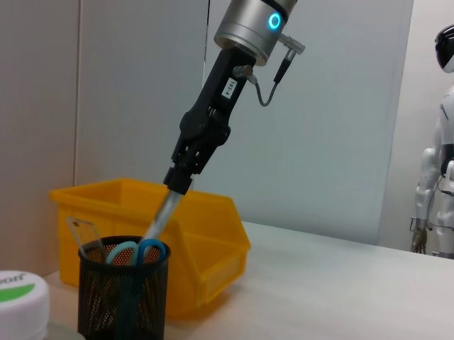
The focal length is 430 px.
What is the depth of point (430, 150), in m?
2.277
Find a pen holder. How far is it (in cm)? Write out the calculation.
Pixel: (122, 297)
Opposite edges: (80, 290), (166, 291)
Size in pixels = sqrt((166 - 80)^2 + (291 - 290)^2) = 86 px
Physical size: about 7.7 cm
Depth = focal length * physical size / size in pixels = 430 * 7.7 / 86 = 38.5 cm
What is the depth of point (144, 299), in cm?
38.3
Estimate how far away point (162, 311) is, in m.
0.411
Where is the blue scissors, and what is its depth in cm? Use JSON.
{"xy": [139, 249], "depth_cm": 38.5}
